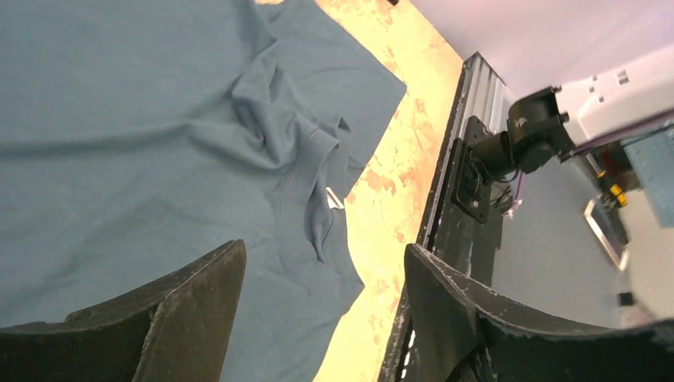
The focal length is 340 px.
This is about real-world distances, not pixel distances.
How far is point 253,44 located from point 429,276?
13.41 inches

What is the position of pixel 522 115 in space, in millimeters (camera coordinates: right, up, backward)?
(244, 103, -459)

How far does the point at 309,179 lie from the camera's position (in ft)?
1.07

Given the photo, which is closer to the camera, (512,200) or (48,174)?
(48,174)

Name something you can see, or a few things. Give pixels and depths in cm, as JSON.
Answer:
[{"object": "collar", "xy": [314, 200], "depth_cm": 33.4}]

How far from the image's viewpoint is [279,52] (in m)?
0.40

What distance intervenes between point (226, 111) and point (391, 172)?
0.709ft

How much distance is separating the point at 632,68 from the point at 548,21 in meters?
0.31

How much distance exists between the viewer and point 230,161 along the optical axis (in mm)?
308

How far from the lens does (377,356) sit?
1.109ft

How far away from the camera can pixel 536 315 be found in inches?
2.94

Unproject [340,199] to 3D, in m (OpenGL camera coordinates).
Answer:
(-0.001, -0.007, -0.362)

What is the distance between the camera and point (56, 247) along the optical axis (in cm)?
21.9

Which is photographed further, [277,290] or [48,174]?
[277,290]

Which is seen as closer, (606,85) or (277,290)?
(277,290)

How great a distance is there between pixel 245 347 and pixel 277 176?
0.15m

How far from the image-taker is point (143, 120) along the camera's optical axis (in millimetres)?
279

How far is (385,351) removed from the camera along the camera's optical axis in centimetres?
34.5
